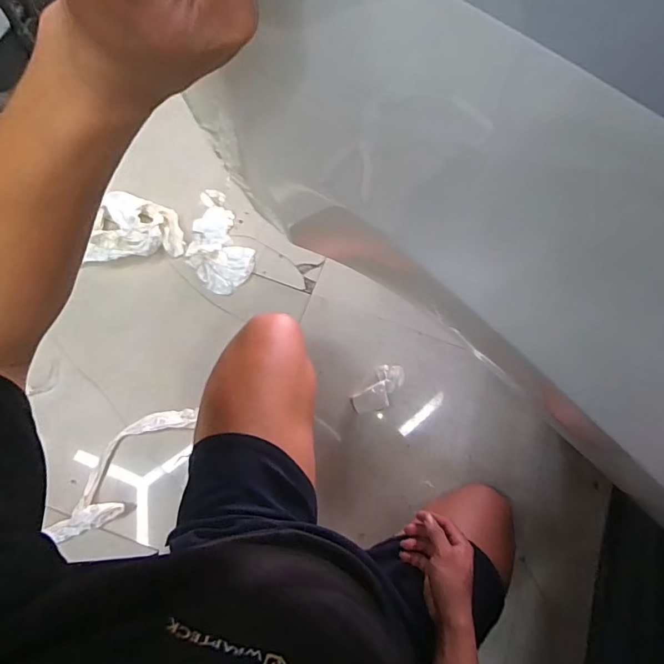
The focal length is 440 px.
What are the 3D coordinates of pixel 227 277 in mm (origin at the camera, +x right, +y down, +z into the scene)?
(-241, -126, 1015)

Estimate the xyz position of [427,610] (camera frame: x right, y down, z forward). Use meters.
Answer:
(0.125, 0.365, 0.577)

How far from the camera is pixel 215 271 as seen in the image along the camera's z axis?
1.02 m

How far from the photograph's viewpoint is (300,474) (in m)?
0.64

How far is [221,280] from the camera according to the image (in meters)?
1.01

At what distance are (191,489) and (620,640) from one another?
1.843 feet

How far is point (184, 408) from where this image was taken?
93.6 centimetres

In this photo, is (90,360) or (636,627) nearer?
(636,627)

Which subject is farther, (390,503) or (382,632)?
(390,503)

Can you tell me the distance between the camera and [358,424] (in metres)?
0.94

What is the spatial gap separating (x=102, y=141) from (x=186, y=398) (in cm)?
79.0

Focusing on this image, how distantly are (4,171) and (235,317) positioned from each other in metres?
0.77

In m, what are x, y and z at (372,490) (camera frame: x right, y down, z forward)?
(0.083, 0.327, 0.907)

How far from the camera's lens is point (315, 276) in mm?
1041

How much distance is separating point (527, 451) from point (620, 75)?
2.389ft

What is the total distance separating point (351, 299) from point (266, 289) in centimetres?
19.7

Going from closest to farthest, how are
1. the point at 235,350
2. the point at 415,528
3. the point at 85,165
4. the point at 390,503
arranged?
the point at 85,165, the point at 415,528, the point at 235,350, the point at 390,503

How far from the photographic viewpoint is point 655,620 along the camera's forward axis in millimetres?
520

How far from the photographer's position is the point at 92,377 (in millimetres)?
931

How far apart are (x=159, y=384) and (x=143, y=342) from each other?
101 millimetres

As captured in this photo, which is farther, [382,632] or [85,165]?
[382,632]

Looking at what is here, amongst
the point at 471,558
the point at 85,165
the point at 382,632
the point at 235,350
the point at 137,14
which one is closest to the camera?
the point at 137,14

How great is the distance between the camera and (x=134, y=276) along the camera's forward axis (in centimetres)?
100.3
